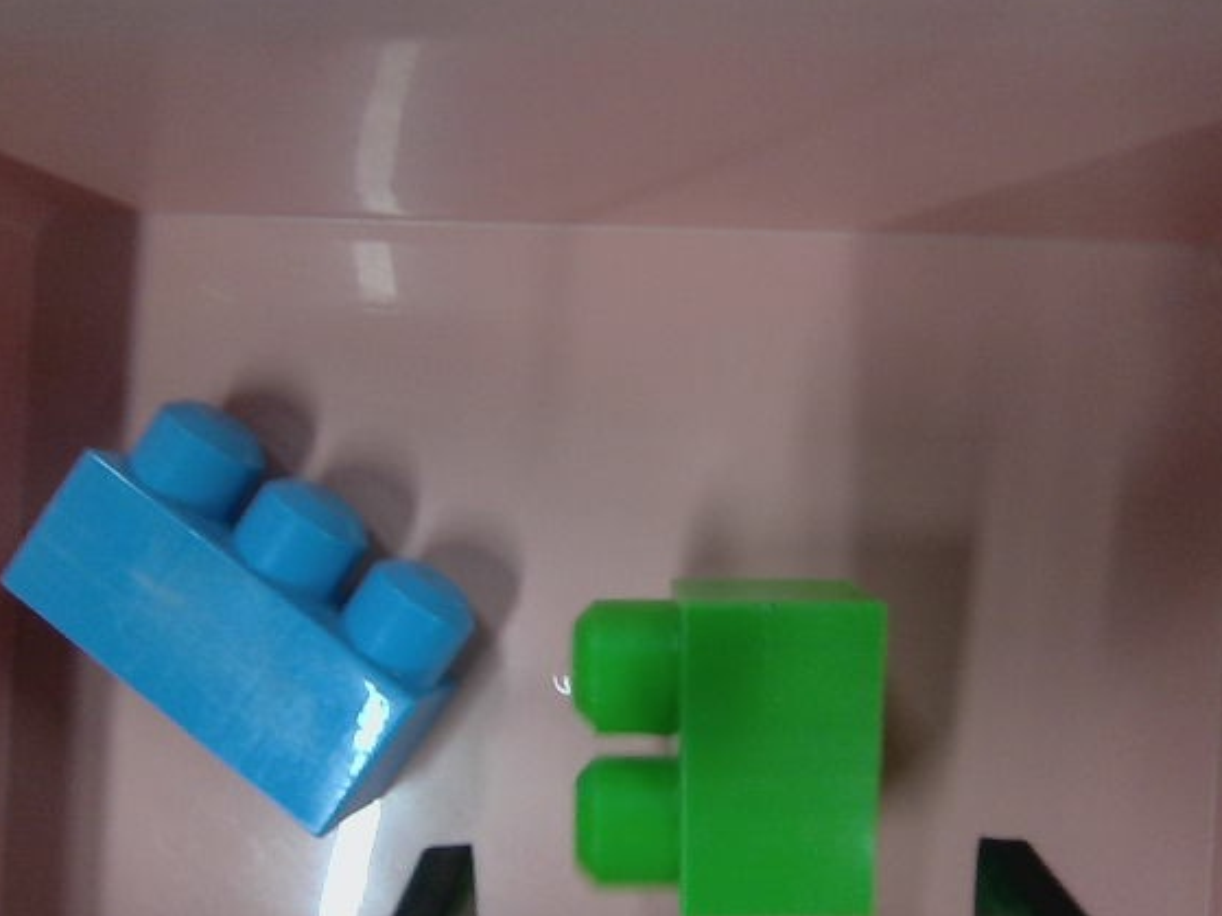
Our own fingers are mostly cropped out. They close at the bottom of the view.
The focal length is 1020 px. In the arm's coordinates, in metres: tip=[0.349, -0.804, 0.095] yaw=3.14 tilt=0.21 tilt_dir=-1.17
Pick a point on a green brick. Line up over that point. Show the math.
Green brick: at (761, 670)
Going straight down, the gripper lands at: (725, 838)
Offset right in the picture ≈ 0.008 m
Offset up in the picture ≈ 0.031 m
Picture right, in the arm's axes = (cos(yaw), sin(yaw)) = (cos(3.14), sin(3.14)) = (-1.000, 0.002)
Picture up, in the arm's axes = (-sin(yaw), cos(yaw)) = (-0.002, -1.000)
Move = offset right · picture right + offset up · picture up = 0.008 · (-1.000, 0.002) + 0.031 · (-0.002, -1.000) = (-0.008, -0.031) m
New position = tip + move = (0.349, -0.804) + (-0.008, -0.031) = (0.341, -0.835) m
Length of the move = √((-0.008)² + (-0.031)²) = 0.032 m
Lined up to begin with (within 0.02 m)? 0.032 ≥ 0.02, so no
